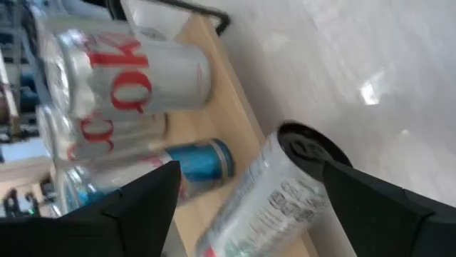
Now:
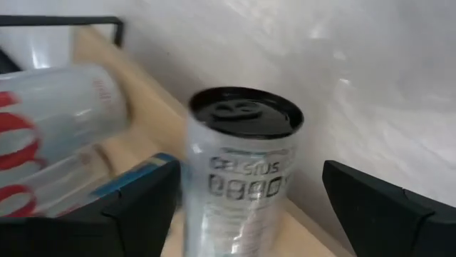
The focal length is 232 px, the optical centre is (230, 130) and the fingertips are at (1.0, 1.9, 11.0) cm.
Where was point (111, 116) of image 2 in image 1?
[196, 97]
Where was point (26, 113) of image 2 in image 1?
[150, 77]
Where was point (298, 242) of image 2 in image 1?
out of view
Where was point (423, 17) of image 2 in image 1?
out of view
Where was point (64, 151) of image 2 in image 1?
[156, 112]
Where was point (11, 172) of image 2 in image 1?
[119, 111]
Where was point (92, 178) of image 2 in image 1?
[147, 130]
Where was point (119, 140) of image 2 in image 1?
[187, 114]
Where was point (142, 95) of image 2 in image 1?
[225, 89]
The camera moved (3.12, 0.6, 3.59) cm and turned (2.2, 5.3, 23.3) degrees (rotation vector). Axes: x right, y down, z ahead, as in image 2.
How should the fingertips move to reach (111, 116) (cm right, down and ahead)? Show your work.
Match in image 1: (196, 97)
Lens distortion: small
With the camera's turn undone = (196, 97) rotated by (-2.2, -5.3, -23.3) degrees = (166, 126)
Disparity in x = 166 − 111 = 55 px
Pixels from centre = 166 − 230 = -64 px
Depth = (focal length × move right − pixels from centre × move ahead) ÷ disparity = (232 × 3.12 − (-64) × 3.59) ÷ 55 = (723.84 − (-229.76)) ÷ 55 = 953.6 ÷ 55 = 17.3 cm
Right of the camera = (x − centre x) × depth ÷ focal length = (111 − 230) × 17.3 ÷ 232 = -8.9 cm
Down from the camera = (y − centre y) × depth ÷ focal length = (116 − 130) × 17.3 ÷ 232 = -1.0 cm
Offset = (right, down, depth) − fingertips = (-8.9, -1.0, 17.3) − (1.0, 1.9, 11.0) = (-9.9, -2.9, 6.3) cm
Between the fingers? no
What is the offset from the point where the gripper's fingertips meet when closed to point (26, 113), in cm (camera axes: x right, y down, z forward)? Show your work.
Match in image 1: (150, 77)
Lens distortion: small
With the camera's turn undone = (150, 77) rotated by (-2.2, -5.3, -23.3) degrees = (113, 126)
Disparity in x = 113 − 26 = 87 px
Pixels from centre = 113 − 230 = -117 px
Depth = (focal length × move right − pixels from centre × move ahead) ÷ disparity = (232 × 3.12 − (-117) × 3.59) ÷ 87 = (723.84 − (-420.03)) ÷ 87 = 1143.87 ÷ 87 = 13.1 cm
Right of the camera ≈ -11.7 cm
Down from the camera ≈ -1.0 cm
Offset = (right, down, depth) − fingertips = (-11.7, -1.0, 13.1) − (1.0, 1.9, 11.0) = (-12.7, -2.9, 2.1) cm
Between the fingers? no
